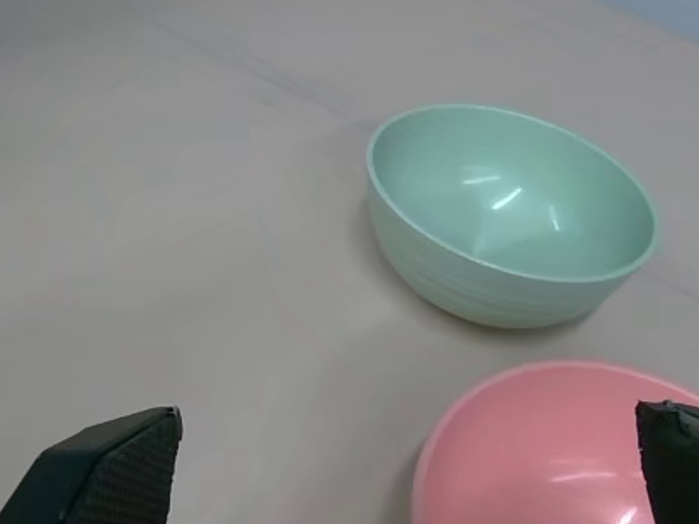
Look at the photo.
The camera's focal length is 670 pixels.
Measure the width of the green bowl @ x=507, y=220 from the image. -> The green bowl @ x=507, y=220: about 0.129 meters.
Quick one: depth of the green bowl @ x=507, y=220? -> About 0.344 meters.
